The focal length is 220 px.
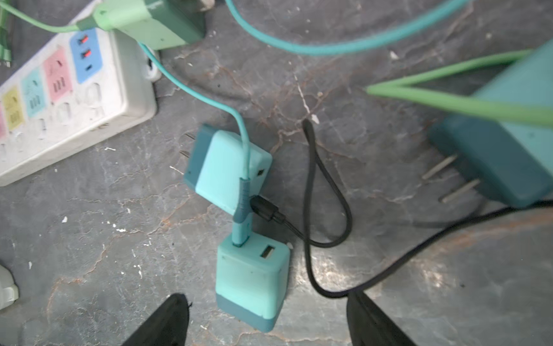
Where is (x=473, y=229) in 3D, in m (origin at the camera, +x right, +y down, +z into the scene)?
(0.096, 0.026, 0.109)

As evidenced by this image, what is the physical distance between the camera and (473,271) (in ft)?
0.360

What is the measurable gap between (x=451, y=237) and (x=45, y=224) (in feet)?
1.312

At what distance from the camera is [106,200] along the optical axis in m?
0.206

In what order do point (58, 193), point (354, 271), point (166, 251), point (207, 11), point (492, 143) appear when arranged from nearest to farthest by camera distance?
point (492, 143) → point (354, 271) → point (207, 11) → point (166, 251) → point (58, 193)

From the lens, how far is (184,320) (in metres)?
0.087

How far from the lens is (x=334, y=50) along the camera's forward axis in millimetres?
125

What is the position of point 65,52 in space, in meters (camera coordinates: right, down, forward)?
(-0.167, -0.089, 0.166)

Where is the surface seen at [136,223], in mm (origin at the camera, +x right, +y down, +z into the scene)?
(-130, 44, 193)

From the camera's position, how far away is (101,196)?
0.684 ft

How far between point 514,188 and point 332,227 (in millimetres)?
77

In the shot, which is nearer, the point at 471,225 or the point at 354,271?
the point at 471,225

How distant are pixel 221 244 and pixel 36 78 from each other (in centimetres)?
22.1

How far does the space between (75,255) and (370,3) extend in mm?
347

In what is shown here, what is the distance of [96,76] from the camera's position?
0.507 ft

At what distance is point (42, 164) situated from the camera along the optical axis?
0.718 feet

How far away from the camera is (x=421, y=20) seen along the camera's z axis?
111 millimetres

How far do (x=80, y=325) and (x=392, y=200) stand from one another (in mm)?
353

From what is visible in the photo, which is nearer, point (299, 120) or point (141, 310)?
point (299, 120)

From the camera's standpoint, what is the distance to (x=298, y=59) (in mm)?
133

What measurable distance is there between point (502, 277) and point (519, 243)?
0.055 ft

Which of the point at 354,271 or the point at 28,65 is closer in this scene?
the point at 354,271

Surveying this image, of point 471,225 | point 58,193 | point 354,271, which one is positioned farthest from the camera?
point 58,193
